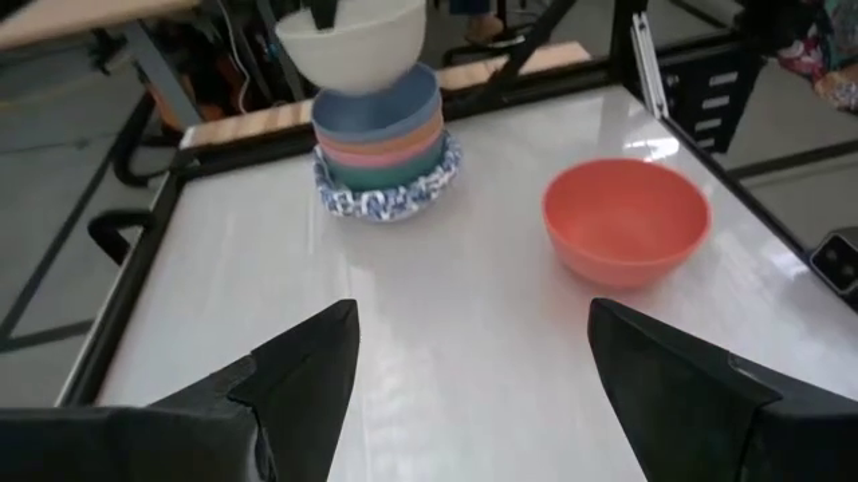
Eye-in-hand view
1. Figure out whether the red bowl seen at <626, 221> lies left or right of the hand.
Right.
2. What's the approach distance from the fingertips to the red bowl seen at <626, 221>?
About 36.1 cm.
